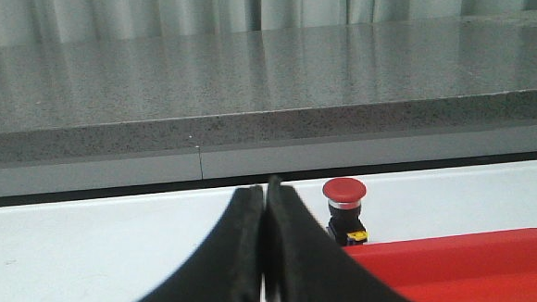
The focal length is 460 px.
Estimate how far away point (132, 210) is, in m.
0.529
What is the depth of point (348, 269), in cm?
7.4
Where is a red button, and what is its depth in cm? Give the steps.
Pixel: (340, 189)
Endpoints: (323, 190), (366, 190)
Span in pixels = 366 − 323 = 43 px
Actual span ≈ 3.7 cm
Distance = focal length × actual span / span in pixels = 460 × 3.7 / 43 = 39.6 cm
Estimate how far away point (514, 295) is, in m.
0.374
